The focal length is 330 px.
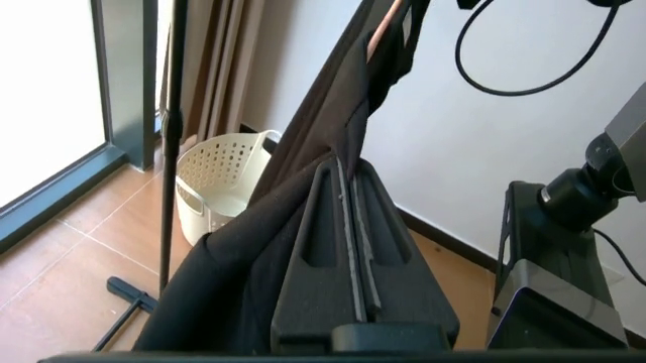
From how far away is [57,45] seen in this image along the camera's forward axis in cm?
100.4

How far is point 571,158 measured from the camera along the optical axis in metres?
1.21

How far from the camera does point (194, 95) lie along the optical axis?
4.248ft

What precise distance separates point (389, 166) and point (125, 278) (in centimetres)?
111.6

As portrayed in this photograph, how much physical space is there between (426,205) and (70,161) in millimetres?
1506

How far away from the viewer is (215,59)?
47.70 inches

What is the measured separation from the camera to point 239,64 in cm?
126.1

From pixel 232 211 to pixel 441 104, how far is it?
3.071ft

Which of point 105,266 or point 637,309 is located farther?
point 637,309

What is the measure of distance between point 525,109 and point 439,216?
60.1 cm

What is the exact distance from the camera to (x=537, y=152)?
1.24 meters

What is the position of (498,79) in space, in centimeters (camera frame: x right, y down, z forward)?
(62.7, -36.3, 114.6)

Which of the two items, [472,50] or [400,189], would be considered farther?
[400,189]

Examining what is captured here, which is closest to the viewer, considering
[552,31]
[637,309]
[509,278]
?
[509,278]

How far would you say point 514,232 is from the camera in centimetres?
50.8

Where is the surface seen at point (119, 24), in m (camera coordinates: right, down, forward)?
(-0.620, -0.487, 1.004)

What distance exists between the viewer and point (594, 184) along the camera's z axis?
484 millimetres

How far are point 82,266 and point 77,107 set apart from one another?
0.57 m

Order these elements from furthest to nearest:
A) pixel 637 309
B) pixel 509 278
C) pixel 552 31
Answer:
pixel 637 309 > pixel 552 31 > pixel 509 278

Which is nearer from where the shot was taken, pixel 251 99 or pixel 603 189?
pixel 603 189

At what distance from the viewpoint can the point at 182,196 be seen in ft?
3.26

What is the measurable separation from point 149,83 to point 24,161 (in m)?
0.48

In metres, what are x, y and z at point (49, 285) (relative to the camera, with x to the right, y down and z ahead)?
(-0.820, 0.317, 0.985)
